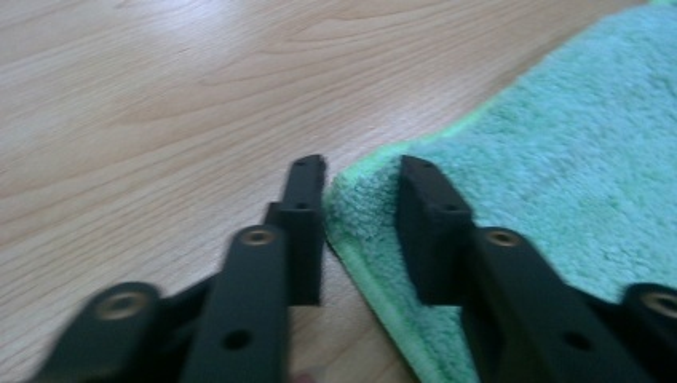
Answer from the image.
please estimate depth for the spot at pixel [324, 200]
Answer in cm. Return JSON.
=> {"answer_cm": 9.8}
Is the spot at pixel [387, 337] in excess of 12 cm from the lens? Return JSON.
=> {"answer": false}
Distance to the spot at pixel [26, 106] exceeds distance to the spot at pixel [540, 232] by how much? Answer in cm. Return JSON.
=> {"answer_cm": 2.2}
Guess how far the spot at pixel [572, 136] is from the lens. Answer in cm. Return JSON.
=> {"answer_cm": 11.2}
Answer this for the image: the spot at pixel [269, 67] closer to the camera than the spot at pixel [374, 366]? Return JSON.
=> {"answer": false}
